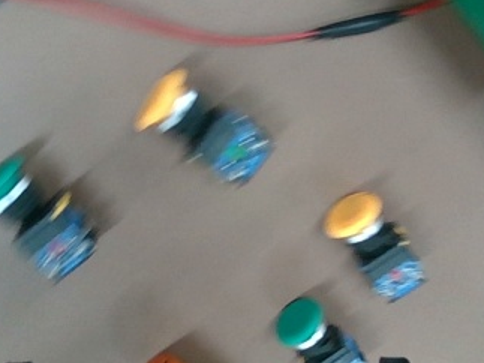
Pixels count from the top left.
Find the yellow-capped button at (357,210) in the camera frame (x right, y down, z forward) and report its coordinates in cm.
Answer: (7.4, 3.9, 39.4)
